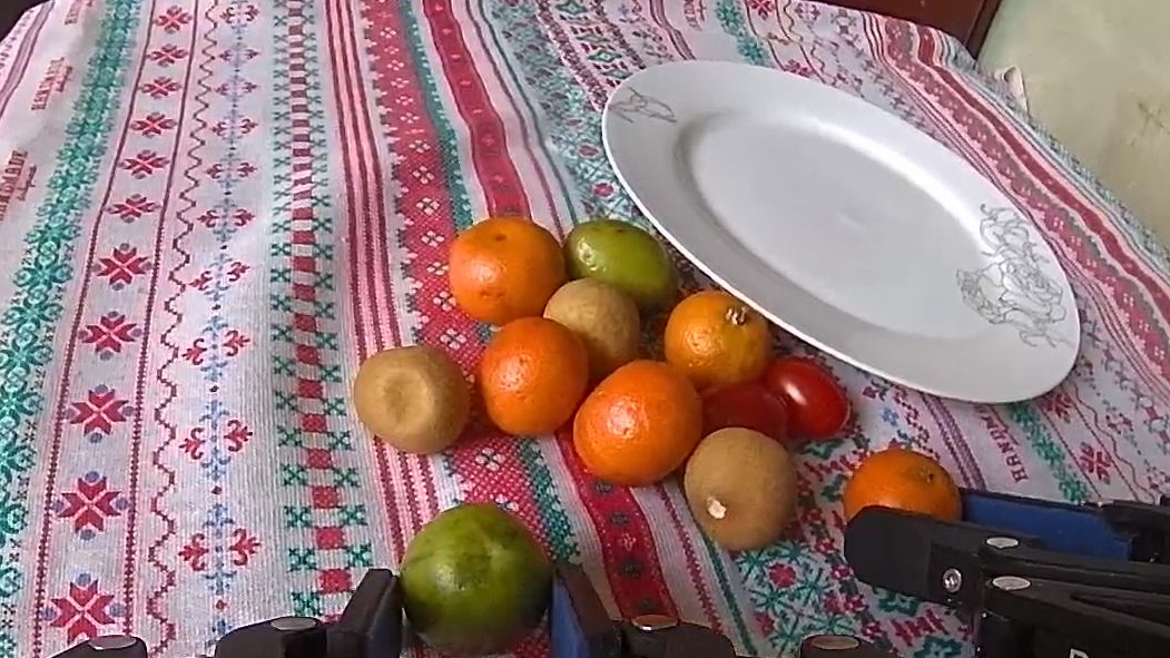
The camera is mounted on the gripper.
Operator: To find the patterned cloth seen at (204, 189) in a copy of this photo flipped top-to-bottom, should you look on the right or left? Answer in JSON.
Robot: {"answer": "left"}
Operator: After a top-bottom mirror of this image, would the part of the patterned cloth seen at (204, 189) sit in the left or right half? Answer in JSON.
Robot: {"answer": "left"}
